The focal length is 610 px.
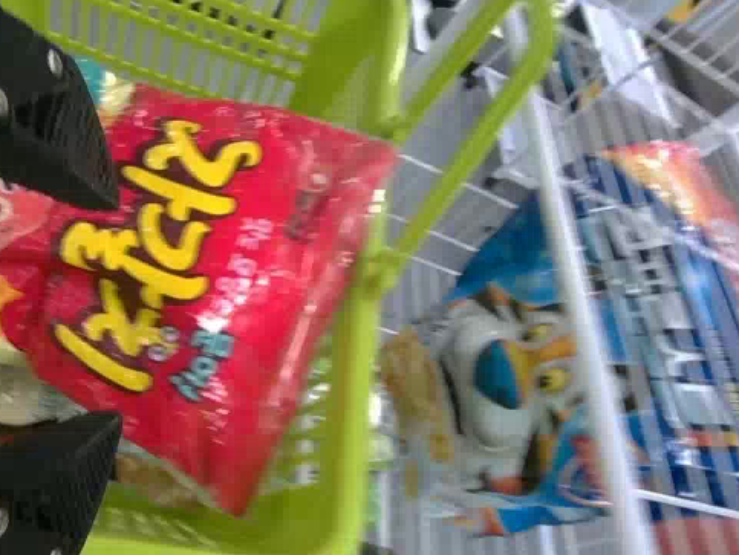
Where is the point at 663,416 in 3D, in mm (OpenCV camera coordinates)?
(183, 88, 381)

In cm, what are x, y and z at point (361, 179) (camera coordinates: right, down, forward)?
(-0.4, -4.3, 27.0)

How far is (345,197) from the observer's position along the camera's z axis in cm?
26.7

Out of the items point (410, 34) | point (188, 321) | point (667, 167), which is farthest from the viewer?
point (410, 34)

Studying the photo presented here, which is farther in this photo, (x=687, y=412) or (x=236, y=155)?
(x=687, y=412)

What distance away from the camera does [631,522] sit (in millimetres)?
214

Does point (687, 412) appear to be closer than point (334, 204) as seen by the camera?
No

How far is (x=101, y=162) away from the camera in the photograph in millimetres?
148

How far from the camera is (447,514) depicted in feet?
1.597

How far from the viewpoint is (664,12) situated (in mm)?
2191

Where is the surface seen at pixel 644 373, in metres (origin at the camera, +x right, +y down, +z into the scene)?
(0.177, 0.063, 0.394)

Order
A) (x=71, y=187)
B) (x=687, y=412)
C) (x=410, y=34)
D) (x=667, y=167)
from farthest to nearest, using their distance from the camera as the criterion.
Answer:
(x=410, y=34) > (x=667, y=167) > (x=687, y=412) > (x=71, y=187)

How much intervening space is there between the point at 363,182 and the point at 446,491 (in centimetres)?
29.0

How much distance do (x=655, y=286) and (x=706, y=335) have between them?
0.044 metres

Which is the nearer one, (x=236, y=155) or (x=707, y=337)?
(x=236, y=155)

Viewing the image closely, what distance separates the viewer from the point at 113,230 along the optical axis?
0.246 m

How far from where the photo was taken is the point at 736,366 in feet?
1.285

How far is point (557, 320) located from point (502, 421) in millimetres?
84

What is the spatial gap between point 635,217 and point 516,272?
92 mm

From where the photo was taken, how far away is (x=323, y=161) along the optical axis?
10.72 inches

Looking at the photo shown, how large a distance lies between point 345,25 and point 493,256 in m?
0.231

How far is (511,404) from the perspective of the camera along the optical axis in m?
0.440

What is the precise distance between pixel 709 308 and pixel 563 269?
189 mm
